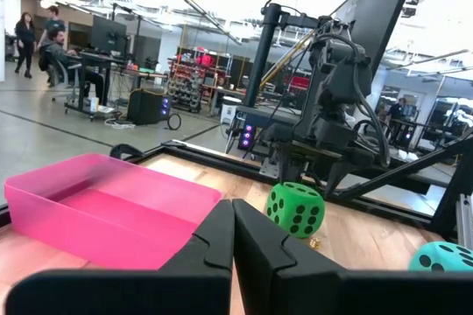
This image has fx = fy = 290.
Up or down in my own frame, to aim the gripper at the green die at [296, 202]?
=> Down.
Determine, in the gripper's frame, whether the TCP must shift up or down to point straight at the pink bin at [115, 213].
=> Down.
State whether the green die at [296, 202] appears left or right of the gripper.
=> Right.
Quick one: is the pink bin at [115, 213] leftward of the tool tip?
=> Yes.
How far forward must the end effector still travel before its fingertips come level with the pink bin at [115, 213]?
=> Around 0.307 metres.
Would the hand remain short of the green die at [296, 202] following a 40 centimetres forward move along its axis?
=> No.
